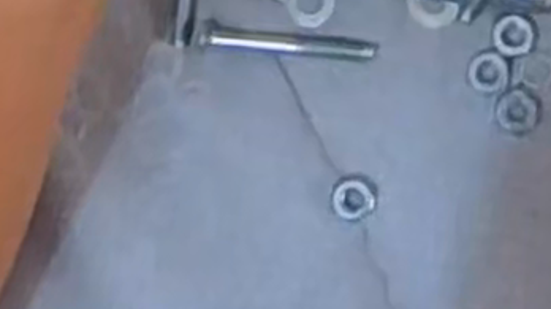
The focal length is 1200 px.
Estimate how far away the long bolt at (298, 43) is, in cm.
38.6
